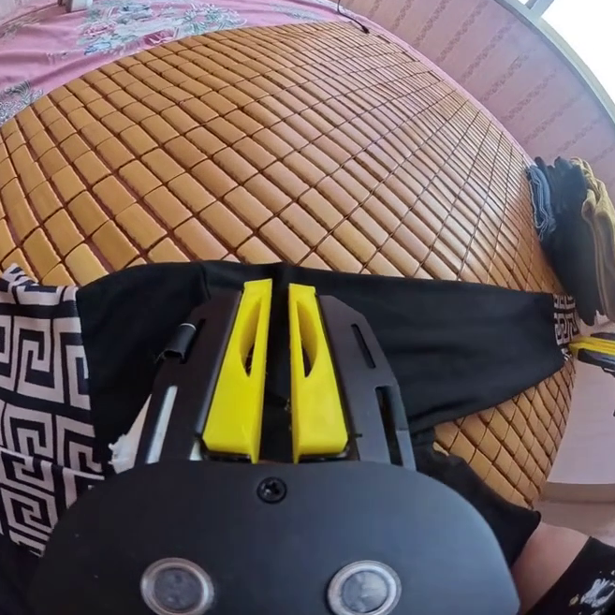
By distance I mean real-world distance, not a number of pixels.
the spot at <156, 94> to the spot at <399, 248> straight line ... 28.0 centimeters.
the spot at <309, 273> depth (from camera) ... 17.5 centimeters.
the spot at <338, 87> camera distance ... 26.4 centimeters.
